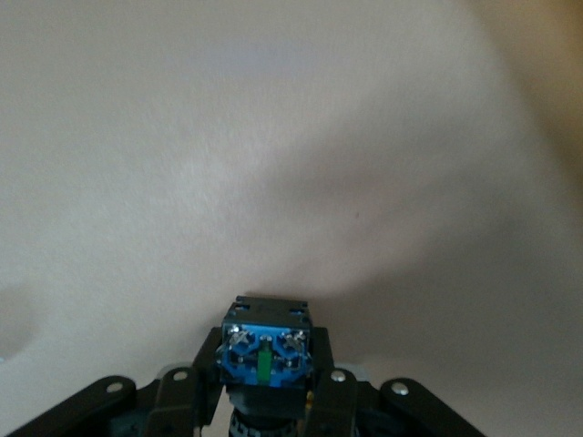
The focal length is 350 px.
Query: Report the depth value at the spot at pixel (256, 349). Give it in mm. Leave out the unit.
Result: 131
Query: Report the depth value at the spot at pixel (426, 243). Give it in mm. Leave out the unit.
Result: 154
Query: Report the depth value at the spot at pixel (498, 172). Give it in mm. Leave out the unit.
Result: 147
Query: Report the depth value at the spot at pixel (25, 130). Give it in mm. Leave out the unit.
Result: 168
Query: Report the depth value at the spot at pixel (15, 367). Give it in mm. Leave out the unit.
Result: 185
Query: Report the depth value at the spot at pixel (258, 211). Give it in mm. Leave out the unit.
Result: 160
Query: The spot at pixel (25, 130) to the spot at pixel (256, 349), how far? Give it in mm. Leave out the unit.
Result: 152
